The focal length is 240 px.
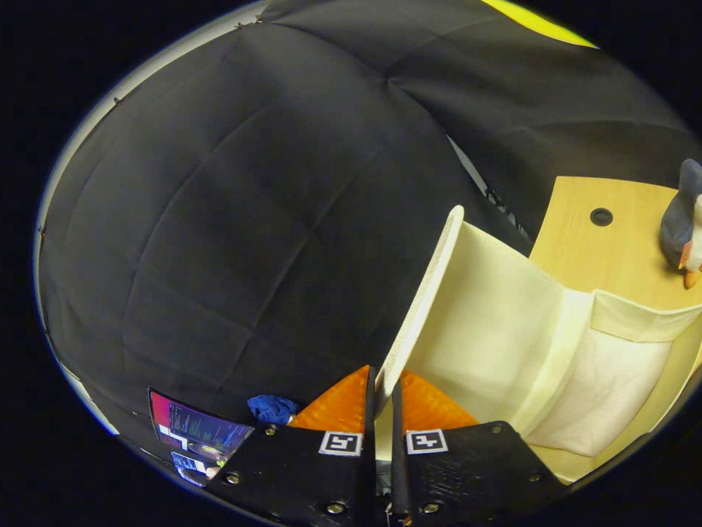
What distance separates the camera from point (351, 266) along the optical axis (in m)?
0.720

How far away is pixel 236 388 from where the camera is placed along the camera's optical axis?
653 mm

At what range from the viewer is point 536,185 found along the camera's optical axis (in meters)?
0.590

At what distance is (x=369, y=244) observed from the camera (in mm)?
723

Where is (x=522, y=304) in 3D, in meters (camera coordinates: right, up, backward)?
(0.166, -0.046, -0.188)

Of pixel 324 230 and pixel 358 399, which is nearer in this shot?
pixel 358 399

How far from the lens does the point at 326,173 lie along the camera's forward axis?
2.041ft

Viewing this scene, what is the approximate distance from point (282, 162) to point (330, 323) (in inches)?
22.01

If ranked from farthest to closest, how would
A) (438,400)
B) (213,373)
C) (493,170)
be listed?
(493,170), (213,373), (438,400)

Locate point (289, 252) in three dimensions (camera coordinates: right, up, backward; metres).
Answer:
(-0.167, 0.034, -0.640)

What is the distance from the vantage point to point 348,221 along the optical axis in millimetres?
683

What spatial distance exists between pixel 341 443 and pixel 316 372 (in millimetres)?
781

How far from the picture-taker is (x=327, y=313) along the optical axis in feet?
2.369

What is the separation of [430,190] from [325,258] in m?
0.419

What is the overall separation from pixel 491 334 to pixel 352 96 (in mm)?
768

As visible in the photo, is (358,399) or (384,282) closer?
(358,399)

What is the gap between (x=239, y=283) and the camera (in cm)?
60.4
